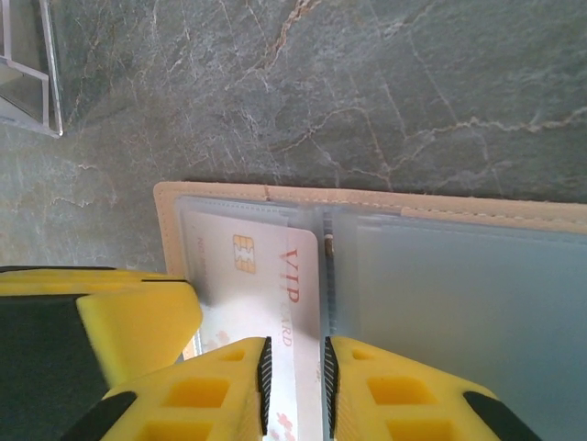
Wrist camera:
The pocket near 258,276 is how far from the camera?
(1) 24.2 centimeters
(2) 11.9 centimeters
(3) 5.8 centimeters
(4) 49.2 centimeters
2

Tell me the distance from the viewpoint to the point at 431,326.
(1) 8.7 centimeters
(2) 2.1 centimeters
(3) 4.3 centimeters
1

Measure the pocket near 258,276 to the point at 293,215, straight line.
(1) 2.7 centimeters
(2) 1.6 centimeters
1

